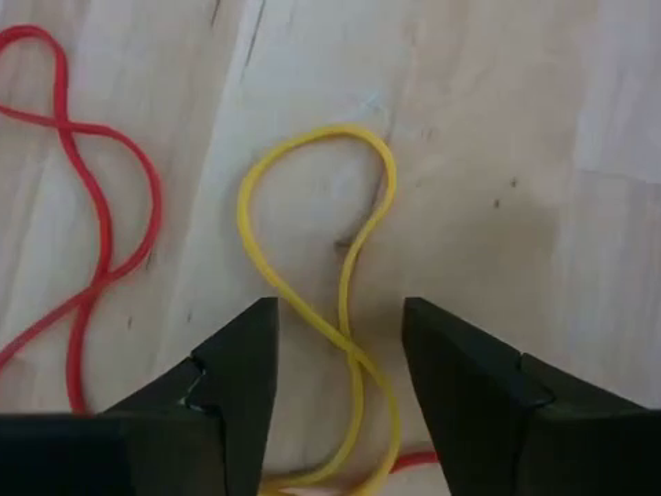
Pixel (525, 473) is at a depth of 2.5 inches.
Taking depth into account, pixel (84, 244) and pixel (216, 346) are 2.2 inches apart.
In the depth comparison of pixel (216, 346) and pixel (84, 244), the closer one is pixel (216, 346).
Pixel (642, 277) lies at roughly 3.9 inches from the camera.
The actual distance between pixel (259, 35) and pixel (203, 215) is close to 1.8 inches.
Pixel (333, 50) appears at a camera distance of 4.1 inches.
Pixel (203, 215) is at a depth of 4.1 inches.
